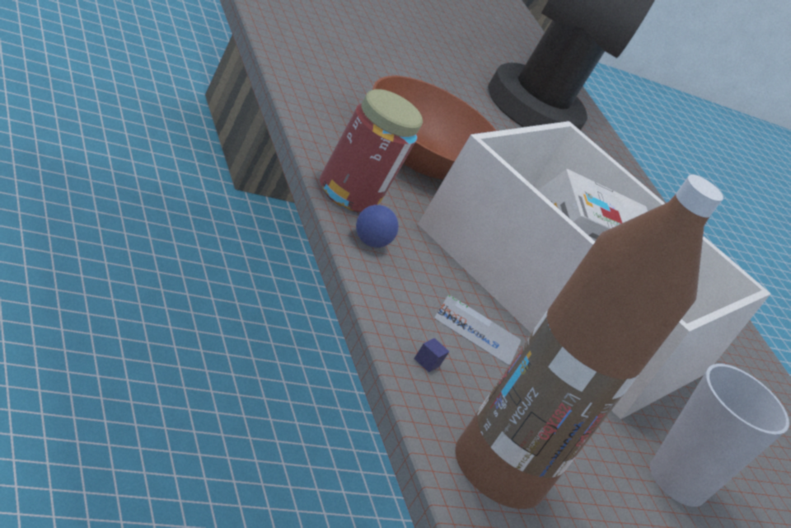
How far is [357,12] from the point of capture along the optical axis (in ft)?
5.680

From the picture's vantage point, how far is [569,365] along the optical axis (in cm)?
96.8

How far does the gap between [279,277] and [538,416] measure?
1.450m

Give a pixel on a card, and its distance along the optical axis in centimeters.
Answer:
(478, 329), 123.6 centimeters

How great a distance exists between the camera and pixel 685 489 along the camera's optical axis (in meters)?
1.155

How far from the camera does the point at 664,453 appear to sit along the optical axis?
116.7cm

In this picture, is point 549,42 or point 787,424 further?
point 549,42

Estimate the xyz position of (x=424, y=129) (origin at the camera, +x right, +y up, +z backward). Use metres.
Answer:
(0.035, 0.162, -1.514)

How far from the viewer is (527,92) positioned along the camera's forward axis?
169.4cm

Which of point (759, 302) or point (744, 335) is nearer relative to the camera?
point (759, 302)

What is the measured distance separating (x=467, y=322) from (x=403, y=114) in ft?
0.716

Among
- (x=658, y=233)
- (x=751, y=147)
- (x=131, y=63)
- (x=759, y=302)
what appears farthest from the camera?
(x=751, y=147)

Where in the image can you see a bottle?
(587, 349)

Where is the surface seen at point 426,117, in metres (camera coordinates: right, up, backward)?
(0.037, 0.177, -1.518)

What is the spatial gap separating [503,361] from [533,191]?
174mm

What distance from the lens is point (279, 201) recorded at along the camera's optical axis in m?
2.618

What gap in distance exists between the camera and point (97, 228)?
225.7 centimetres

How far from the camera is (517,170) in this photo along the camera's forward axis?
1.415 m

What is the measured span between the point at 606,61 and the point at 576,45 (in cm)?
271.7
